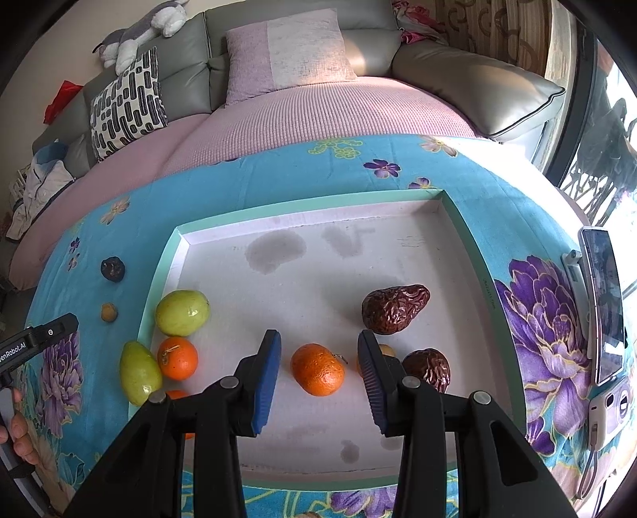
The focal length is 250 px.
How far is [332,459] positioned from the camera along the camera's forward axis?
13.0 cm

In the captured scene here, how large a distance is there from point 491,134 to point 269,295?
0.53 metres

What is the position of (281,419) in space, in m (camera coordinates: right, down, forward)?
(-0.025, 0.103, 0.149)

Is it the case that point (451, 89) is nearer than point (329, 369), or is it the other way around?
point (329, 369)

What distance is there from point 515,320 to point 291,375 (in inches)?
7.64

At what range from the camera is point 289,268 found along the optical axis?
0.22 metres

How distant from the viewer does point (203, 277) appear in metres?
0.23

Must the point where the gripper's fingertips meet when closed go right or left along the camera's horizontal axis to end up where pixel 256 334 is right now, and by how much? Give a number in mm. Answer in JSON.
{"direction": "left", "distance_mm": 50}

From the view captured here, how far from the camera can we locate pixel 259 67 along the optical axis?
0.51 metres

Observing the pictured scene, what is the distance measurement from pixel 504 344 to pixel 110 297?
420 millimetres

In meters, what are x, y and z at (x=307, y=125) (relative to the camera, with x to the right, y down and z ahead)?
(-0.018, -0.278, 0.397)

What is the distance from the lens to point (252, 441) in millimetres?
142

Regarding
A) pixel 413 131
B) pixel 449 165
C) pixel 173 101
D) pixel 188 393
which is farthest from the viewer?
pixel 173 101

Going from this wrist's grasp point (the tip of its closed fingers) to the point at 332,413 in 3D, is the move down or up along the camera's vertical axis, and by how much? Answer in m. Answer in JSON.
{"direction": "down", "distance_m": 0.059}

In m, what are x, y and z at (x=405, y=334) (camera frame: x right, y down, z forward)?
(0.066, 0.046, 0.171)

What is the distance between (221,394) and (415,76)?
2.832 ft

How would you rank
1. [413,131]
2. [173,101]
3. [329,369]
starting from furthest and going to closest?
[173,101], [413,131], [329,369]

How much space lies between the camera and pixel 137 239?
28.6 cm

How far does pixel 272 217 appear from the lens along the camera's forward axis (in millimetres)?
236

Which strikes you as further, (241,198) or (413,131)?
(413,131)

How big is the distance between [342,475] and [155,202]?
0.43 meters

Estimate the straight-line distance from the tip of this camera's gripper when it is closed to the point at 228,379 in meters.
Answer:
0.06

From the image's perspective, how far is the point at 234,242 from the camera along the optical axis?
24.5 centimetres

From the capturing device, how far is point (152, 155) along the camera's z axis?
1.675ft

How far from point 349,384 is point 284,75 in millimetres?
760

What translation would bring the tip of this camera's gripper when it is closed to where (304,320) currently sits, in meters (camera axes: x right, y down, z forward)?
(-0.011, 0.000, 0.060)

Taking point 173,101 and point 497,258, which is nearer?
point 497,258
